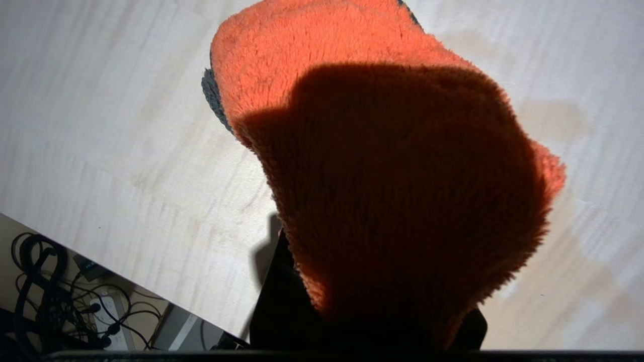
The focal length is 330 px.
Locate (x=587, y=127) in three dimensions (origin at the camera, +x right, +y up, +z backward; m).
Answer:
(0.173, 0.036, -0.209)

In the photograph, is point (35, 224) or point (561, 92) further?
point (35, 224)

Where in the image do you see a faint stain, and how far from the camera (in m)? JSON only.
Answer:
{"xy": [551, 120], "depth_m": 0.211}

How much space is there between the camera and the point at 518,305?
0.737ft

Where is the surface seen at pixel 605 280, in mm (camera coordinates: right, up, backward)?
(192, -67, -218)

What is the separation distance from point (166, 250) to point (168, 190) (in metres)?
0.047

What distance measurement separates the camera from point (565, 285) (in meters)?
0.220

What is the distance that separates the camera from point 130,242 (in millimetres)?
250

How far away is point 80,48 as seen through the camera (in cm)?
24.1

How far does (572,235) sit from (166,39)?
12.40 inches

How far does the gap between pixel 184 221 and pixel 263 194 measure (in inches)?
2.59

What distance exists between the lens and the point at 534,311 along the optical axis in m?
0.224

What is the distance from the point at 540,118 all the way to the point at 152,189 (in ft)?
0.914

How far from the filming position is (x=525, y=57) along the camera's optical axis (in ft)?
0.688

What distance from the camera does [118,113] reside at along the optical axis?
242 mm

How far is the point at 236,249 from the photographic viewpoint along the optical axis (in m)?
0.242

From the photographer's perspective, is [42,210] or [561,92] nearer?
[561,92]
